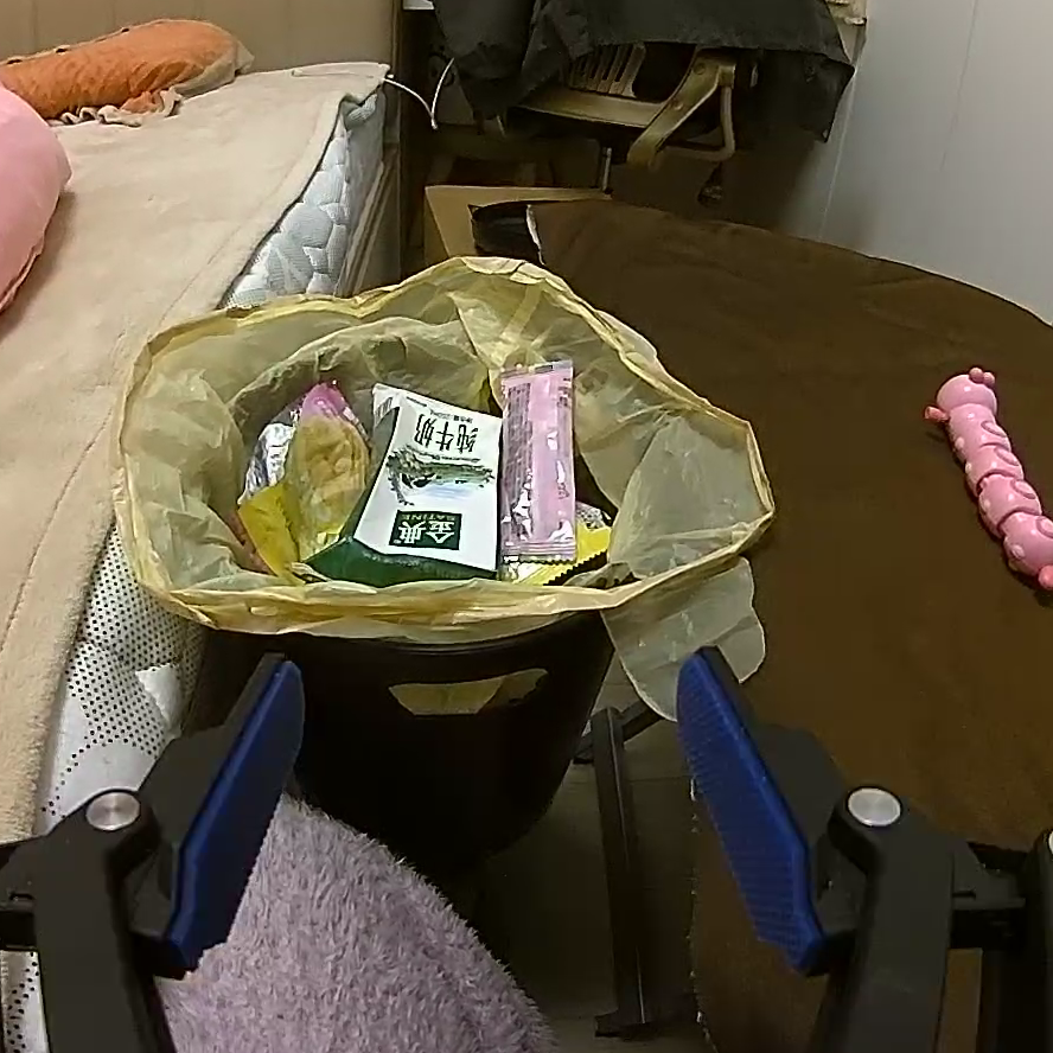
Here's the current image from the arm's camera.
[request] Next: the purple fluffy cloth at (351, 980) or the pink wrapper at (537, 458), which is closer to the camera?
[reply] the purple fluffy cloth
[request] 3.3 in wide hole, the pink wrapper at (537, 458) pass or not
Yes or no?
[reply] yes
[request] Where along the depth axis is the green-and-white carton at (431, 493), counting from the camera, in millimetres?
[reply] 299 mm
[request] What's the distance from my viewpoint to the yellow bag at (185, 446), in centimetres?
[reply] 28.3 cm
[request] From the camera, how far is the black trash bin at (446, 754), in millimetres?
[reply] 296 mm
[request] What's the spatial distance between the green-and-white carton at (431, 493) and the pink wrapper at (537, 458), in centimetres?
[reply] 6.1 cm
